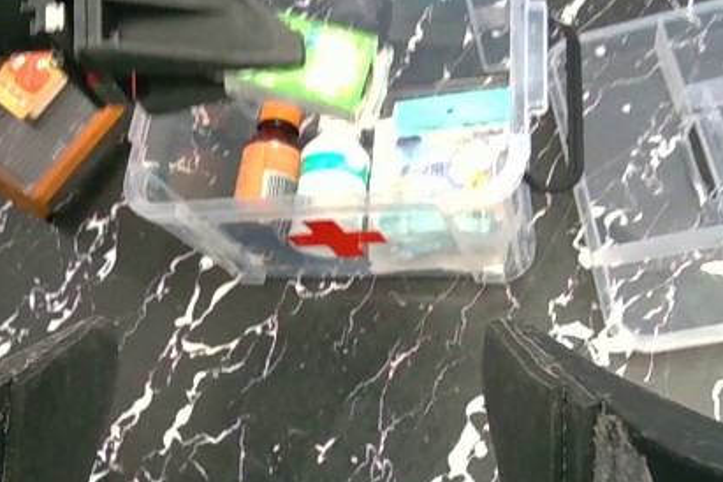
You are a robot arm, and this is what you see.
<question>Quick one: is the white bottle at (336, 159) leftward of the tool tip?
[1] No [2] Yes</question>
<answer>1</answer>
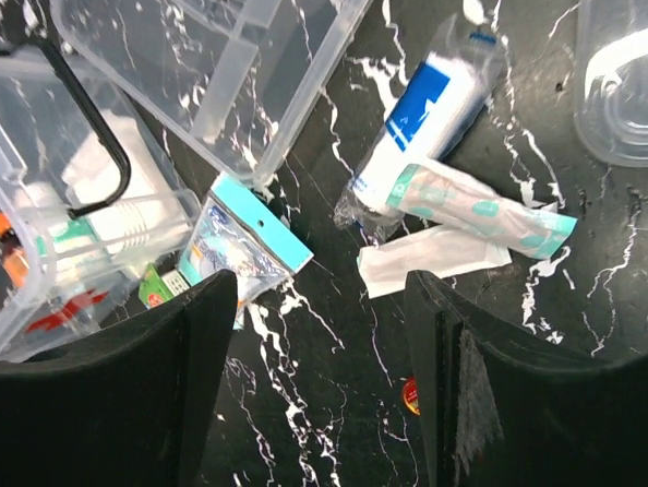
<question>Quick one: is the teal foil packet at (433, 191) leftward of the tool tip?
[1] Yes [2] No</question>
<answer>2</answer>
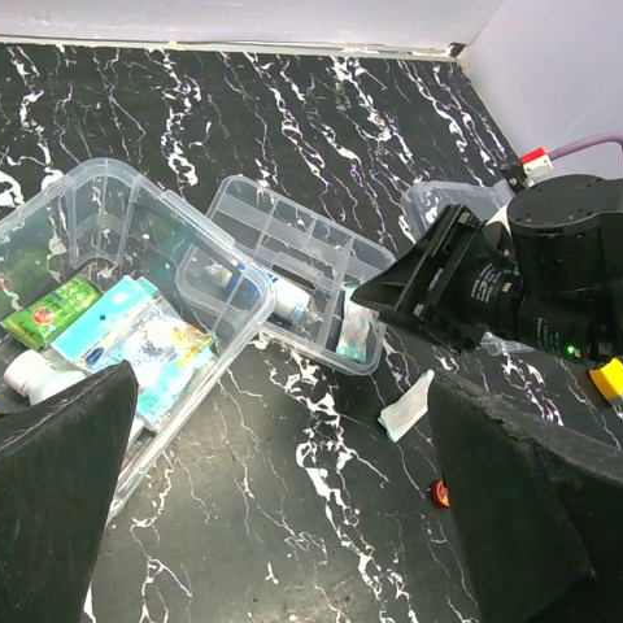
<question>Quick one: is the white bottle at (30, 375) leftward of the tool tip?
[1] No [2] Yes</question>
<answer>2</answer>
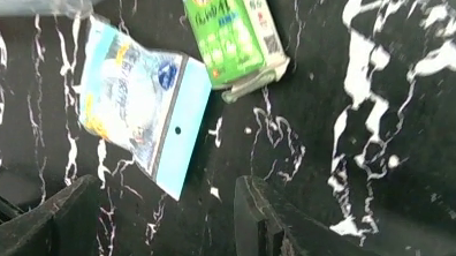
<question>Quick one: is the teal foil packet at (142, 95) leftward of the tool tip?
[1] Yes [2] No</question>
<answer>1</answer>
